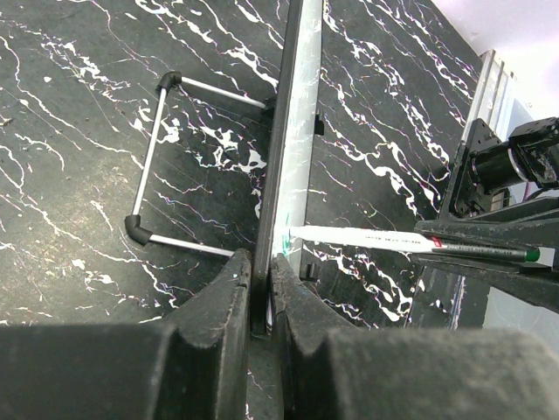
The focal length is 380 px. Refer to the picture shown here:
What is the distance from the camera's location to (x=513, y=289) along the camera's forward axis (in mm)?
175

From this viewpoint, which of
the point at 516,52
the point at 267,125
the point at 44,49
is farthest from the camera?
the point at 516,52

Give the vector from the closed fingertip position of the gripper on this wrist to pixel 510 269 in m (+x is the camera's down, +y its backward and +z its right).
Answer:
(0.008, -0.030, 0.116)

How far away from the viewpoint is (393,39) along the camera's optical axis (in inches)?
21.84

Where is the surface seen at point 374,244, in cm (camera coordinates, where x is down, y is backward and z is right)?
(1.8, -19.8, 4.9)

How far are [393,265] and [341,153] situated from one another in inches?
5.52

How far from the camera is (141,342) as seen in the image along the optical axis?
0.105 feet

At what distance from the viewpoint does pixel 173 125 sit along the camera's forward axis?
33.2cm

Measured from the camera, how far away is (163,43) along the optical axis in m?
0.349

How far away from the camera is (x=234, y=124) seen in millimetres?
367

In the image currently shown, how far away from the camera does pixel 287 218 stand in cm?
16.0

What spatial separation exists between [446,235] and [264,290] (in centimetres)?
11.4

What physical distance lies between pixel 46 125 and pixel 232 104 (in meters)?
0.166

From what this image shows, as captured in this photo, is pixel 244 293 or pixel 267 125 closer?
pixel 244 293

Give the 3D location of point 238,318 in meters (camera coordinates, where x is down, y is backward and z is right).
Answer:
(0.024, -0.083, -0.009)

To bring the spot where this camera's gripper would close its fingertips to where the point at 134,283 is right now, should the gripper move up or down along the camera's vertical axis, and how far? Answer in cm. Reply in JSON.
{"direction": "down", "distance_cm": 3.7}

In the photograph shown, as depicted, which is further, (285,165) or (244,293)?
(285,165)

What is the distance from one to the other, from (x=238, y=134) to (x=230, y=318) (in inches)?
11.94

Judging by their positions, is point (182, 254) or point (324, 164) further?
point (324, 164)

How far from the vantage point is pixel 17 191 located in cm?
25.5

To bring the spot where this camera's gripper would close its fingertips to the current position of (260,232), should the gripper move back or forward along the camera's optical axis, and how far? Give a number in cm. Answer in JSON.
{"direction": "back", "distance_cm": 1.8}

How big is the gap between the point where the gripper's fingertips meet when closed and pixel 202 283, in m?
0.174

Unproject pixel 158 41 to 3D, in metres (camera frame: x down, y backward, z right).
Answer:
(-0.156, -0.346, -0.112)

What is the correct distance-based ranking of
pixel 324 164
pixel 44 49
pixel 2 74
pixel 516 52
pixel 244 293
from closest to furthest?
pixel 244 293, pixel 2 74, pixel 44 49, pixel 324 164, pixel 516 52

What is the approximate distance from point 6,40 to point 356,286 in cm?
37.4

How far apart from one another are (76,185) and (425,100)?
1.583ft

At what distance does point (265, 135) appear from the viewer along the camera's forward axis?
1.261 feet
